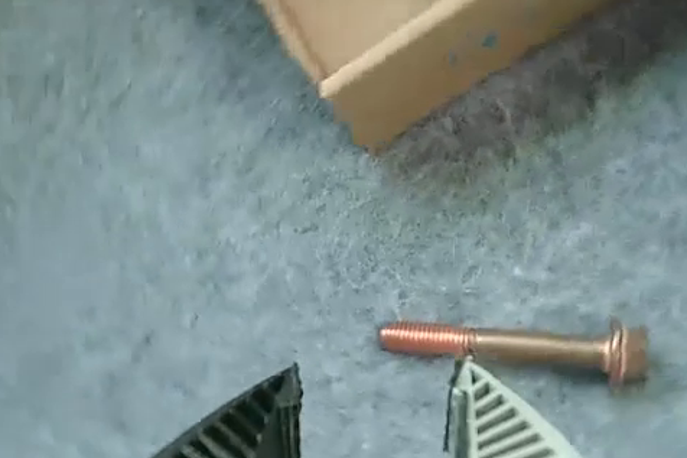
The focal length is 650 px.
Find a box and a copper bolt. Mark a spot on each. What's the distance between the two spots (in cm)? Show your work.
Box: pixel (388, 41), depth ≈ 16.2 cm
Copper bolt: pixel (619, 354), depth ≈ 17.9 cm
Offset in the image plane ≈ 10.2 cm
Depth offset = 17.9 − 16.2 = 1.7 cm
Distance = √(offset in the image plane² + depth offset²) = √(10.2² + 1.7²) = 10.3 cm
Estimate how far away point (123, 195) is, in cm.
24.4
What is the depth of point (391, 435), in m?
0.203
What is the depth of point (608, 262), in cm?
18.8
